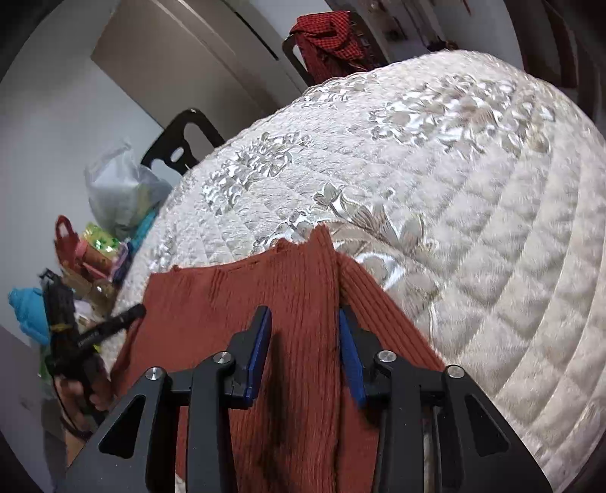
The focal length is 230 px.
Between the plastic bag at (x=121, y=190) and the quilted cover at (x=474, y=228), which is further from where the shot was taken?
The plastic bag is more distant.
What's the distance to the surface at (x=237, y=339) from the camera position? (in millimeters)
Around 94 mm.
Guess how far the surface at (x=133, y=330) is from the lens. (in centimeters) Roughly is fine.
It's roughly 24 cm from the lens.
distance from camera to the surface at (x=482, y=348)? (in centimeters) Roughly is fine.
Maybe 8 cm.
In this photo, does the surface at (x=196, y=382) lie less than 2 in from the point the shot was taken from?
no
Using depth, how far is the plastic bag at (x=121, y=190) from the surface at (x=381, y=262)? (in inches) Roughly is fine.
I'd say 36 in.
